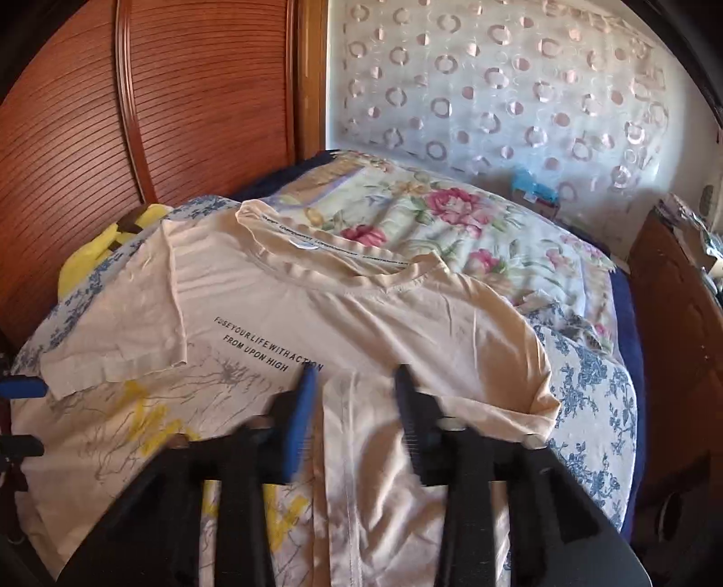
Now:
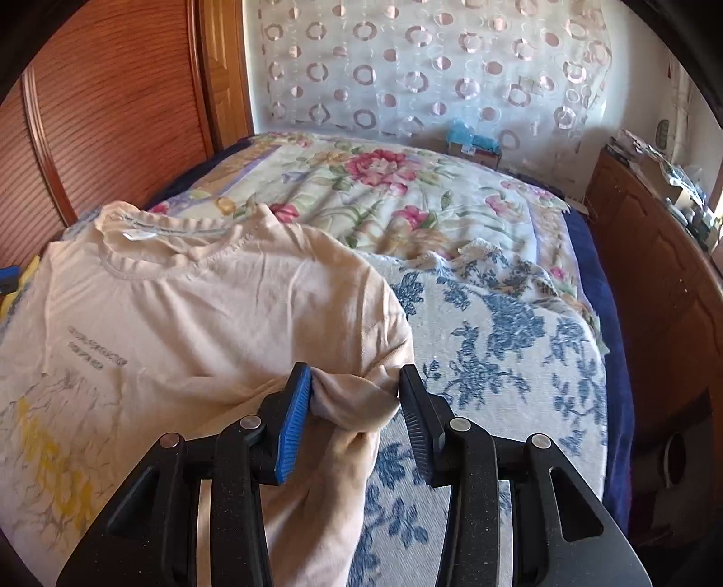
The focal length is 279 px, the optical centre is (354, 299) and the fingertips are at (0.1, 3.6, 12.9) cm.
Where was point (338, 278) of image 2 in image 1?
[506, 325]
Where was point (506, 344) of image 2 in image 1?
[587, 380]
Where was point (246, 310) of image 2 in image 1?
[443, 339]
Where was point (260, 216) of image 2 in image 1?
[435, 260]
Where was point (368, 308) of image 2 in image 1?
[528, 349]
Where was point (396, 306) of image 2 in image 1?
[542, 350]
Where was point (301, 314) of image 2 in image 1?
[482, 348]
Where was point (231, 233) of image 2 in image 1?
[411, 269]
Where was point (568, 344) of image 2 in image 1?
[619, 385]
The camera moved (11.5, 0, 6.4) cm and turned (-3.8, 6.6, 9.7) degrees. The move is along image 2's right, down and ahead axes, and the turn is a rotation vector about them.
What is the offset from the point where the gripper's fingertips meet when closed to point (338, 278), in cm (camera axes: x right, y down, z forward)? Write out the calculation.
In image 1: (506, 325)
Lens distortion: too large to triangulate
Estimated depth ≈ 16.2 cm
Right of the camera = (x - centre x) · depth / focal length = (338 - 354) · 16.2 / 279 = -0.9 cm
Down from the camera = (y - centre y) · depth / focal length = (278 - 299) · 16.2 / 279 = -1.2 cm
From the fingertips = (right, down, depth) - fingertips = (-0.9, -1.2, 16.2) - (0.1, 3.6, 12.9) = (-1.0, -4.8, 3.3) cm
Between the fingers? no
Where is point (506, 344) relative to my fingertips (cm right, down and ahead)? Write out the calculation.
In image 1: (587, 380)
Lens distortion: too large to triangulate
Estimated depth ≈ 15.2 cm
Right of the camera ≈ 9.4 cm
Down from the camera ≈ 2.7 cm
From the fingertips = (right, down, depth) - fingertips = (9.4, 2.7, 15.2) - (0.1, 3.6, 12.9) = (9.3, -0.9, 2.3) cm
Between the fingers? no
